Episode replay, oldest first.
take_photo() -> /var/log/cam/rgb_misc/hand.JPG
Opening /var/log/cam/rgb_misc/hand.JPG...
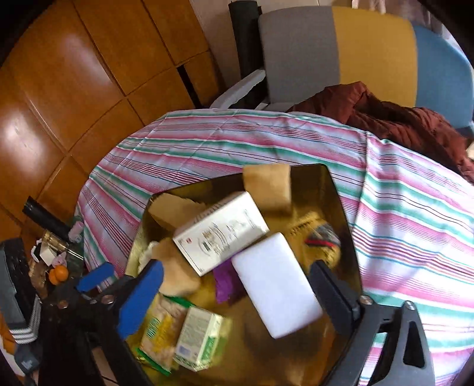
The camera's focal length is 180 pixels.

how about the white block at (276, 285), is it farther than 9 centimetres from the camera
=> yes
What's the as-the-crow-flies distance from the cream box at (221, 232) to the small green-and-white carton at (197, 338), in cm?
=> 12.0 centimetres
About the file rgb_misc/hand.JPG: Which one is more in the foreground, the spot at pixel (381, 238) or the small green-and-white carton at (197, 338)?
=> the small green-and-white carton at (197, 338)
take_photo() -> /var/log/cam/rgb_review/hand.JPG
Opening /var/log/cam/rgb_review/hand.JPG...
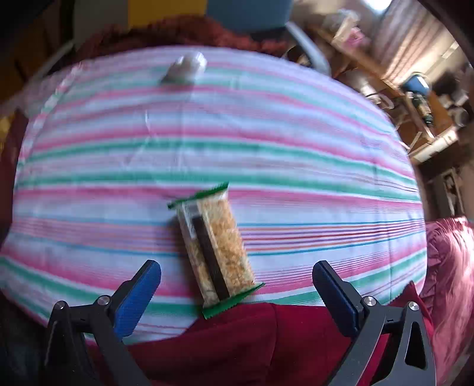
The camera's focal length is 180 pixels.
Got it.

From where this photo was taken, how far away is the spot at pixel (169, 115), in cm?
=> 21.4 centimetres
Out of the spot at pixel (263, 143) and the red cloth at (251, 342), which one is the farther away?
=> the spot at pixel (263, 143)
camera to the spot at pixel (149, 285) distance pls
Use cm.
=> 9.1 centimetres
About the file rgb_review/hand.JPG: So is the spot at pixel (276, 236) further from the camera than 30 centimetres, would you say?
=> no
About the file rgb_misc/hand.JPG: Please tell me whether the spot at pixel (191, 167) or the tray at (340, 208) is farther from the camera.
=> the spot at pixel (191, 167)
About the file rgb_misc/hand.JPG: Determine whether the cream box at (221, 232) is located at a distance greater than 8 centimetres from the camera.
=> yes
